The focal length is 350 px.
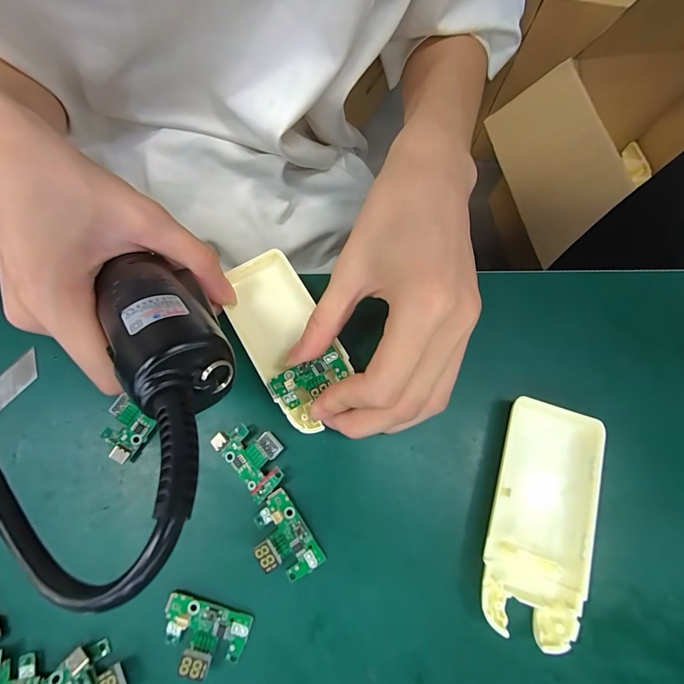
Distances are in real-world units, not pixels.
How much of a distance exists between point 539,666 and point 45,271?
27.0cm

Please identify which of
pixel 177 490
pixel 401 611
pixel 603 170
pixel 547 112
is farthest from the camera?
pixel 547 112

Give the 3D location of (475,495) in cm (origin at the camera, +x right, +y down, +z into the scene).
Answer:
(6.8, 7.8, 18.0)

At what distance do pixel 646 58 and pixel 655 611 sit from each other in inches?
54.97

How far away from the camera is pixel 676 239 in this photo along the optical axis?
308mm

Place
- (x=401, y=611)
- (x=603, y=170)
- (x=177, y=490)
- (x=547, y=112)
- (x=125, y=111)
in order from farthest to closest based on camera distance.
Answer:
(x=547, y=112), (x=603, y=170), (x=125, y=111), (x=401, y=611), (x=177, y=490)

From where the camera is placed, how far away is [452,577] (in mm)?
171

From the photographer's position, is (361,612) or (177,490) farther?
(361,612)

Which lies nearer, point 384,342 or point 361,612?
point 384,342

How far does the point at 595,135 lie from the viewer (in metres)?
0.67

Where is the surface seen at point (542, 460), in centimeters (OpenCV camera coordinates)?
(10.1, 6.0, 17.9)

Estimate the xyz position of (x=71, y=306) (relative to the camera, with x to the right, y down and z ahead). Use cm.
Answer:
(-10.8, -1.4, 14.1)

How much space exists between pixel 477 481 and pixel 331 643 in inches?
4.03

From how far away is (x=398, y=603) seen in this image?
16.8cm

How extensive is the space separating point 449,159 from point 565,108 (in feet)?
2.56

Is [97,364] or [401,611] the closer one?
[97,364]

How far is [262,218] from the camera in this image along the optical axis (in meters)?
0.33

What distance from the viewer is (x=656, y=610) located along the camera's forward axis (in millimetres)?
167

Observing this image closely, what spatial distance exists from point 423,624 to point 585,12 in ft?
3.33

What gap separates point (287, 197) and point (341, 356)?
20.1 centimetres

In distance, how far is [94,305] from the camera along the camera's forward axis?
0.15 m

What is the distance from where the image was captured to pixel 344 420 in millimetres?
171

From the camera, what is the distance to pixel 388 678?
15.9 centimetres
